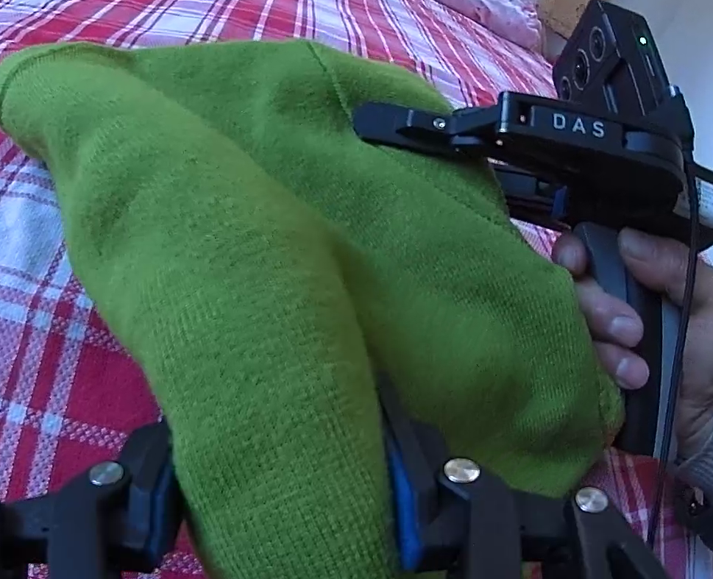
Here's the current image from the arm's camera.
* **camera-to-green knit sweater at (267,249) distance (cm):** 10.4
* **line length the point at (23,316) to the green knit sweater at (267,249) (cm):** 10.6
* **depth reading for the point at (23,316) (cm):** 13.2
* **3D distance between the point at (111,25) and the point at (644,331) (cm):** 45.8
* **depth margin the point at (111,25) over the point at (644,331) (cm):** 14.0
